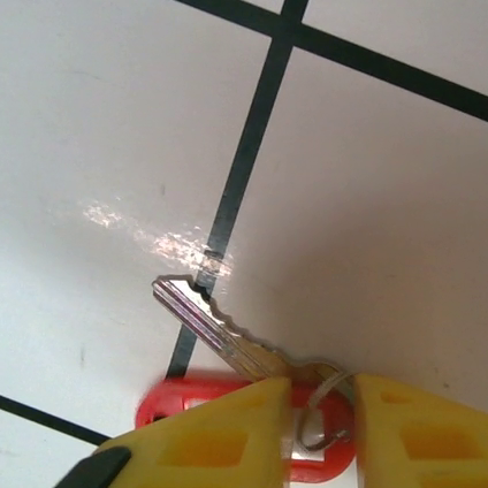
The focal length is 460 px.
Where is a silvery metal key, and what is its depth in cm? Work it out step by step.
Pixel: (258, 360)
Edge pixels: (153, 286), (308, 382)
Size in the image = √((308 − 153)² + (382 − 286)²) = 182 px
Physical size ≈ 3.8 cm
Distance = focal length × physical size / size in the image = 460 × 3.8 / 182 = 9.6 cm
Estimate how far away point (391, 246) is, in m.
0.087
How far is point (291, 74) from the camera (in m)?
0.080
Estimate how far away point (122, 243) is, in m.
0.092
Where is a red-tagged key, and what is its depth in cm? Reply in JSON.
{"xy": [170, 397], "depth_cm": 9.9}
